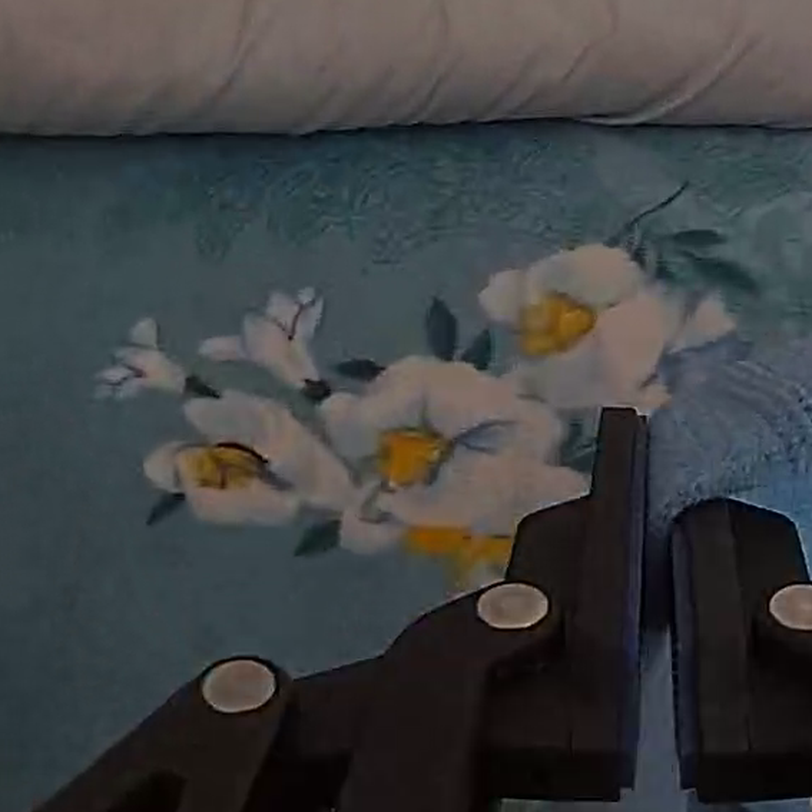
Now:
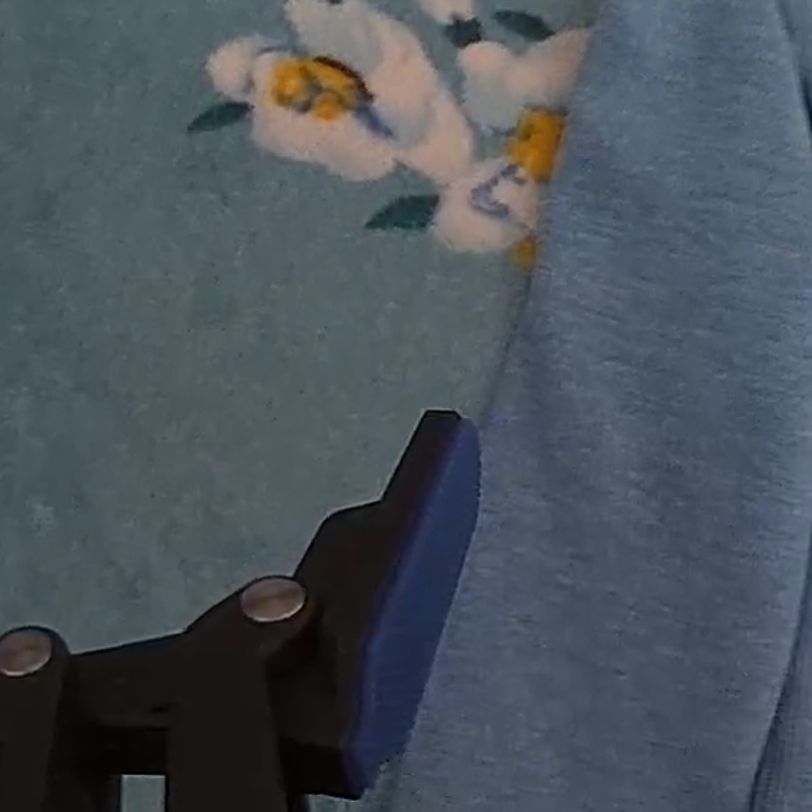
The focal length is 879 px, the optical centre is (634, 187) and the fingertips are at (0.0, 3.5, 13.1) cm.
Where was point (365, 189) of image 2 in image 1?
[285, 530]
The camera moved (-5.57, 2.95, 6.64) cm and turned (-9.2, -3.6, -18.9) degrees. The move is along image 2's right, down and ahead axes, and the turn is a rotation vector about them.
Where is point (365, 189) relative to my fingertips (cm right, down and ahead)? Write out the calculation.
Same point in image 1: (285, 530)
Lens distortion: too large to triangulate
Estimated depth ≈ 21.0 cm
Right of the camera ≈ -6.6 cm
Down from the camera ≈ 0.1 cm
Offset = (right, down, depth) - fingertips = (-6.6, 0.1, 21.0) - (0.0, 3.5, 13.1) = (-6.6, -3.4, 7.9) cm
Would the fingertips close on that exact spot? no
